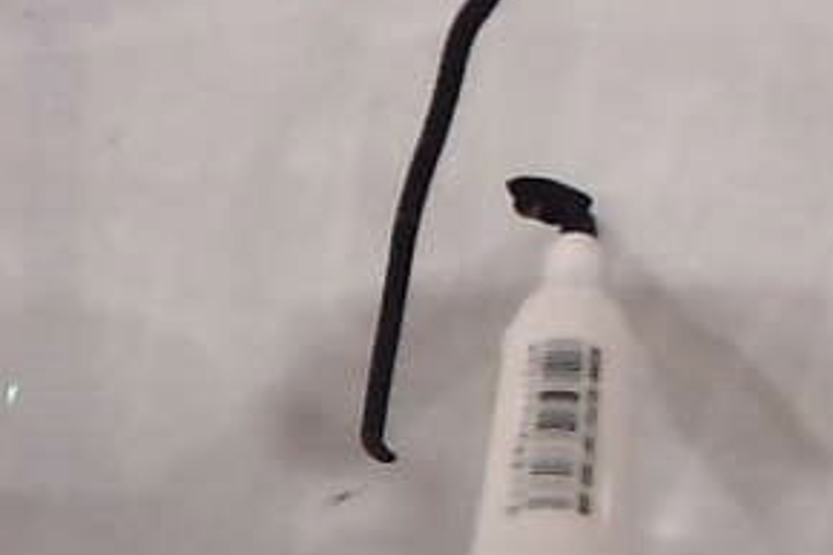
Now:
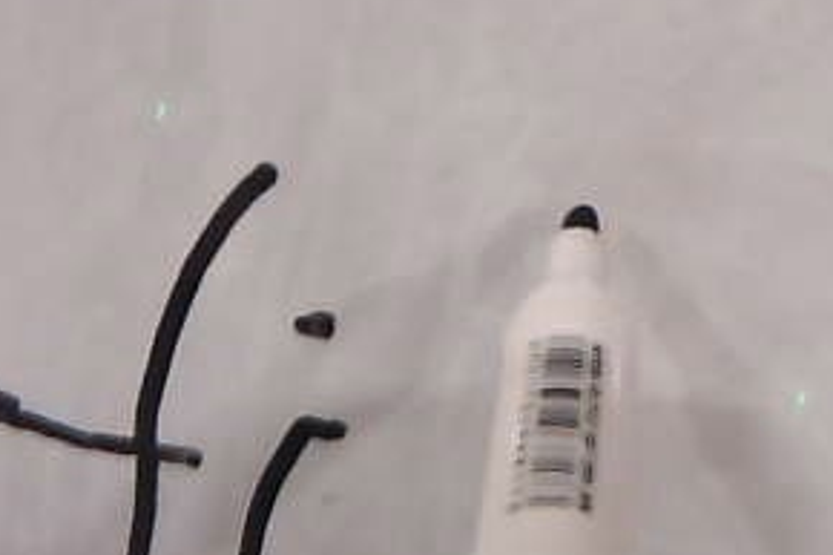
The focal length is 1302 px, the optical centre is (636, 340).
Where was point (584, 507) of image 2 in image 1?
moved
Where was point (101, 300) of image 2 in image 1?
[706, 75]
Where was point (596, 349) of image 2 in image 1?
moved
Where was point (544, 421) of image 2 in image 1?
moved
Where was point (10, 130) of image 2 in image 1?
out of view
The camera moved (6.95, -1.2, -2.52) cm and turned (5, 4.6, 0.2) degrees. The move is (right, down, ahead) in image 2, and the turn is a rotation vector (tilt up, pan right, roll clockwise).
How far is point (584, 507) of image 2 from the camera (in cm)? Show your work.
Match in image 1: it moved, so can't triangulate
Estimated depth ≈ 11.8 cm
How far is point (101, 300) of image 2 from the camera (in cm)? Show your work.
Match in image 1: (706, 75)
Lens distortion: small
Corrected for the turn = (706, 75) rotated by (-5, -4.6, -0.2) degrees = (600, 192)
Disparity in x = 600 − 101 = 499 px
Pixels from centre = 600 − 636 = -36 px
Depth = (focal length × move right − pixels from centre × move ahead) / disparity = (1302 × 6.95 − (-36) × (-2.52)) / 499 = (9048.9 − 90.72) / 499 = 8958.18 / 499 = 18.0 cm
